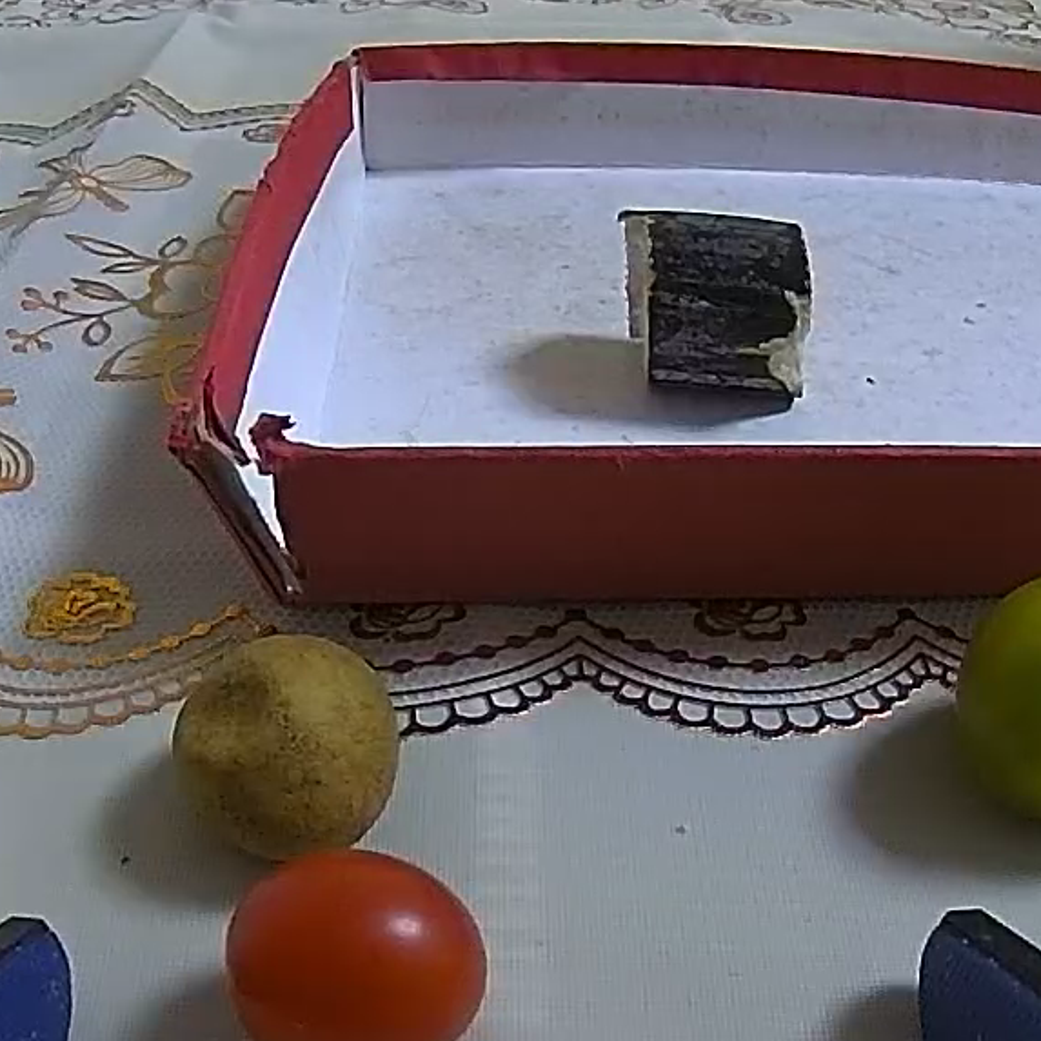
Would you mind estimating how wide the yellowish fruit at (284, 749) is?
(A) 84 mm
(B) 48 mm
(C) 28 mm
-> (C)
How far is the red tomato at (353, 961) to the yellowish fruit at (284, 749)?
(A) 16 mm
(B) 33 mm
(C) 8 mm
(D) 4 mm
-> (B)
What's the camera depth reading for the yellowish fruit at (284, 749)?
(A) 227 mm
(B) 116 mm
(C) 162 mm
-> (C)
